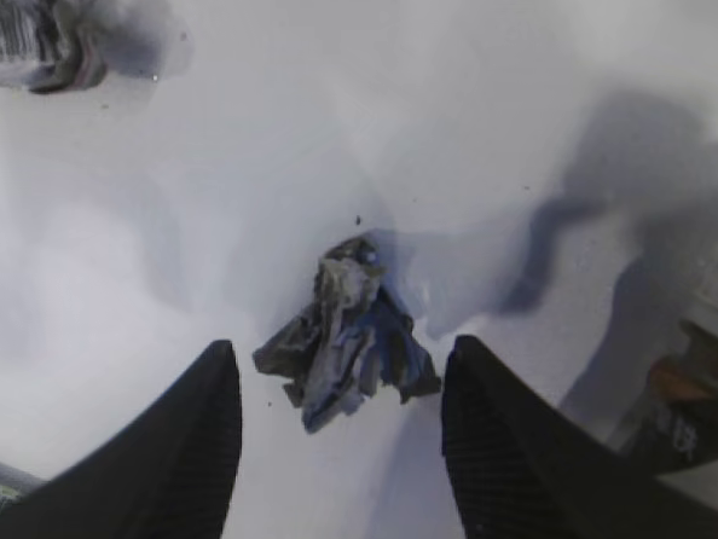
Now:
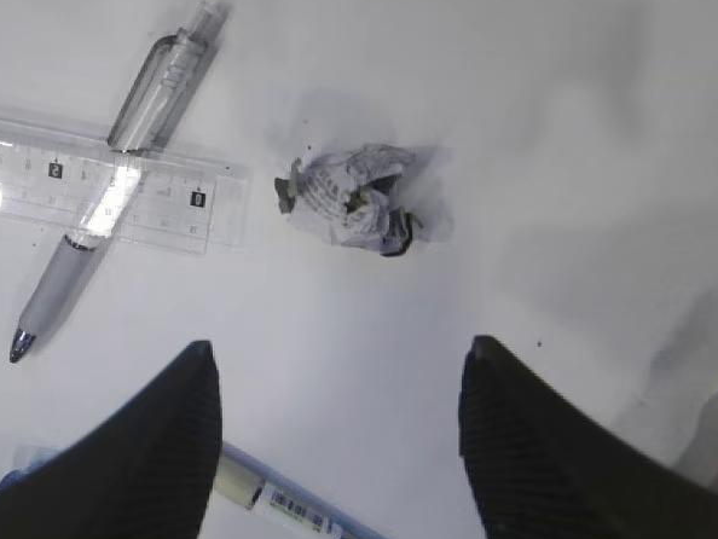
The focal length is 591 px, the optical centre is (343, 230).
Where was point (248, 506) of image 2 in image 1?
out of view
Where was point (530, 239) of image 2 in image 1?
[315, 52]
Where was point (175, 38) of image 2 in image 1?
out of view
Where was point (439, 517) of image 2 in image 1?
[256, 500]
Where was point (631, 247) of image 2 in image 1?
[477, 42]
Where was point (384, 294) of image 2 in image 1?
[105, 175]
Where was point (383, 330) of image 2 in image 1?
[116, 234]
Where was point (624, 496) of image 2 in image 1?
on the gripper
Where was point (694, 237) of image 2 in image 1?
[574, 11]
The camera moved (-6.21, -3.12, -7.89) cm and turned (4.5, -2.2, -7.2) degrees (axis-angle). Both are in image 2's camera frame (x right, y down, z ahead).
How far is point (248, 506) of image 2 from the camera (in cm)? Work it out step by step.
Match in image 1: out of view, so can't triangulate
Depth ≈ 22.2 cm
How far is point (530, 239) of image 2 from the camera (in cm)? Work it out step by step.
Match in image 1: (315, 52)
Lens distortion: small
With the camera's turn undone = (315, 52) rotated by (-4.5, 2.2, 7.2) degrees = (357, 101)
Shift in x = 357 − 530 = -173 px
Pixels from centre = 357 − 343 = 14 px
Depth = (focal length × move right − pixels from centre × move ahead) ÷ shift = (591 × (-6.21) − 14 × (-7.89)) ÷ (-173) = (-3670.11 − (-110.46)) ÷ (-173) = -3559.65 ÷ (-173) = 20.6 cm
